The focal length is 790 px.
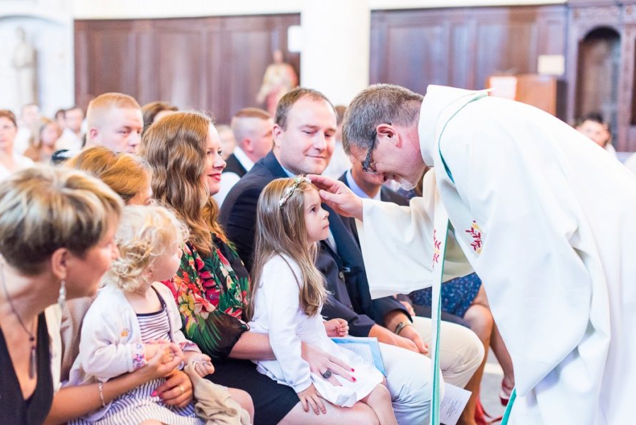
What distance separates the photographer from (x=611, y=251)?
2113mm

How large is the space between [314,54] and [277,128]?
23.7 feet

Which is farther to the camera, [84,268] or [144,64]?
[144,64]

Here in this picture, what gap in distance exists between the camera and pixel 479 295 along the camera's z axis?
14.1 ft

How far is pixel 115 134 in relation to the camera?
4135mm

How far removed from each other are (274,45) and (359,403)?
1071cm

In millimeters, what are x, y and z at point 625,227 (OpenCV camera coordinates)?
(831, 41, 2153)

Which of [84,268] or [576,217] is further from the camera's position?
[576,217]

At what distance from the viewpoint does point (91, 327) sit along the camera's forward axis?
2.12 m

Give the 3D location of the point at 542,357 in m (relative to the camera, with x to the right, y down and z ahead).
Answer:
(0.59, 0.38, 2.09)

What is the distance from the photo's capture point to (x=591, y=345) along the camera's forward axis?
6.78 feet

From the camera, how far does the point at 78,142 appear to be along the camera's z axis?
10461mm

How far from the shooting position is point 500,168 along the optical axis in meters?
2.13

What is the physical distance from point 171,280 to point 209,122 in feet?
2.23

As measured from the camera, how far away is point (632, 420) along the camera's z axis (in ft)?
6.85

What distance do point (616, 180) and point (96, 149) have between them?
1549 mm

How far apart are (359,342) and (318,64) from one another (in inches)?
312

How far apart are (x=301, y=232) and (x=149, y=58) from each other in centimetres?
1145

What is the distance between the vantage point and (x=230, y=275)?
275cm

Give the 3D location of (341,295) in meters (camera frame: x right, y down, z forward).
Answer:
(0.10, 0.35, 3.34)

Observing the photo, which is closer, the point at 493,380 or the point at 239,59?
the point at 493,380

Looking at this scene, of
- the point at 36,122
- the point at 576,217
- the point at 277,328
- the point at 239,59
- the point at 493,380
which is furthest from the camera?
the point at 239,59

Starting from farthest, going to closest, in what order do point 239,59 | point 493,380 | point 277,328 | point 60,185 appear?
1. point 239,59
2. point 493,380
3. point 277,328
4. point 60,185
